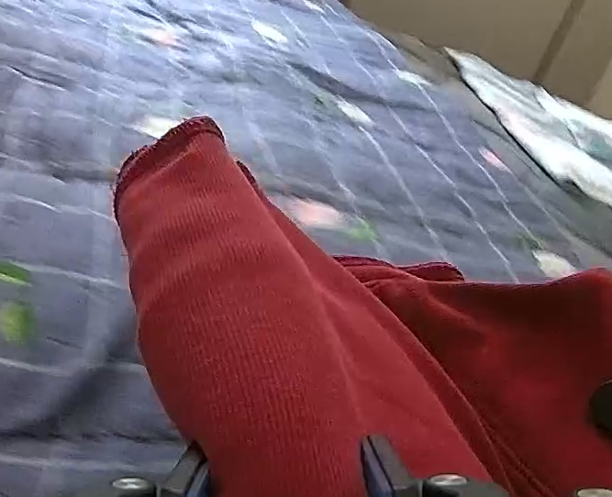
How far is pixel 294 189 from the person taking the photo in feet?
1.696

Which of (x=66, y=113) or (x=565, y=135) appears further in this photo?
(x=565, y=135)

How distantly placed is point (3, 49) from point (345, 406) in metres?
0.554

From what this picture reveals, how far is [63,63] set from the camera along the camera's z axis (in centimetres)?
58.7

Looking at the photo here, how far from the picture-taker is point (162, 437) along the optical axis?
287mm

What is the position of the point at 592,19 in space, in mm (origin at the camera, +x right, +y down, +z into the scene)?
(980, -794, 2098)

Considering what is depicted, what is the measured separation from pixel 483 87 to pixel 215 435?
1.222 meters

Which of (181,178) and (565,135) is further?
(565,135)

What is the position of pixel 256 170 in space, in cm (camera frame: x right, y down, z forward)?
(-3.8, -6.0, 52.0)

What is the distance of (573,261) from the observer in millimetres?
627

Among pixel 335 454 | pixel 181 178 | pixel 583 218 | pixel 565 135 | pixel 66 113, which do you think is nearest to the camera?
pixel 335 454

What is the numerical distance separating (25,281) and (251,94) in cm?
38.4

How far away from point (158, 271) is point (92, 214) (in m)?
0.260

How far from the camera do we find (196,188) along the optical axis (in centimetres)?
18.3

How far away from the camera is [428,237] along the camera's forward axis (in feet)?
1.774

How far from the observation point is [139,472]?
0.264 m

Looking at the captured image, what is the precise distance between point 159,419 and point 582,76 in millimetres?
2300

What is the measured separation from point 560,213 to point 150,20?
58.6cm

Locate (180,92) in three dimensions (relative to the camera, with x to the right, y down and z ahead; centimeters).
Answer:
(-11.7, -14.8, 62.2)

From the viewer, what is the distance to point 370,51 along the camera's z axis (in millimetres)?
983

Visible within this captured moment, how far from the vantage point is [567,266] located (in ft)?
1.972

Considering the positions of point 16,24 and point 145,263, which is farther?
point 16,24

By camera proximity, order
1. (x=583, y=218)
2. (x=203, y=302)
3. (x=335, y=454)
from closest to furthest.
(x=335, y=454) → (x=203, y=302) → (x=583, y=218)
